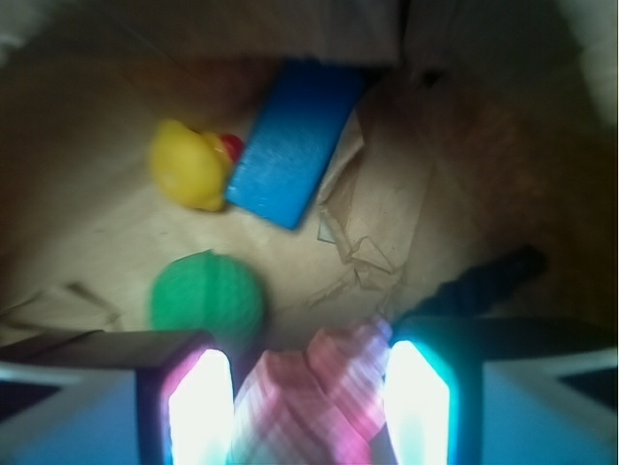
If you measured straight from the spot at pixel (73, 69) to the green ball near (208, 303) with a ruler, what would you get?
approx. 0.086 meters

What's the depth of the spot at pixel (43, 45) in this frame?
approx. 0.075 meters

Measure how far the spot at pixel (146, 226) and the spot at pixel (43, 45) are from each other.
approx. 0.077 meters

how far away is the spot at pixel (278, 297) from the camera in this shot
approx. 0.135 meters

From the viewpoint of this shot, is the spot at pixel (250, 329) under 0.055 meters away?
nope

